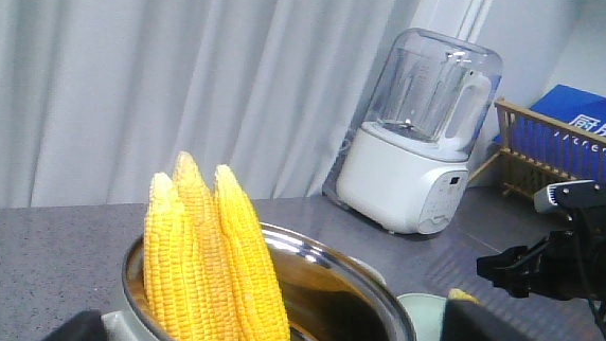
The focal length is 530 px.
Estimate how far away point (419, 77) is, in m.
0.986
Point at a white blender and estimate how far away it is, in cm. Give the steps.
Location: (404, 177)
Endpoints: (384, 227), (457, 39)
Size in the image = sqrt((457 - 384)**2 + (227 - 39)**2) = 202 px
True size ~ 35.3 cm
Depth = focal length * true size / size in the image = 530 * 35.3 / 202 = 92.6 cm
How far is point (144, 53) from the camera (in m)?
0.703
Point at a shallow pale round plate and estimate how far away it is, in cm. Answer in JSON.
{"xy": [423, 307], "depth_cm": 72.7}
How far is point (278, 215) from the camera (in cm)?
95.8
